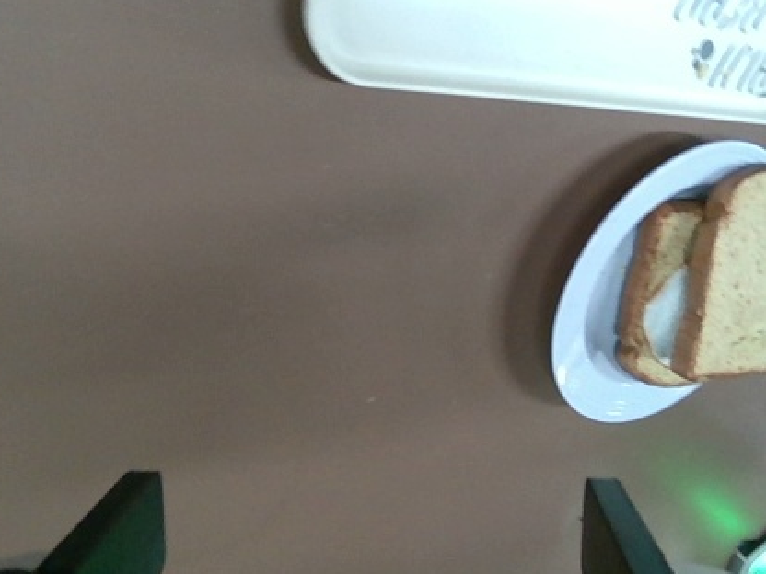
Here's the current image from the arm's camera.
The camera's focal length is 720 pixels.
Input: Looking at the image, how far left or right of the fingertips is the plate near (601, 390), in cm? Return JSON. Count right as positive.
Output: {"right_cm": 13.9}
Input: How far should the end effector advance along its axis to be level with the plate near (601, 390), in cm? Return JSON.
Output: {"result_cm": 34.2}
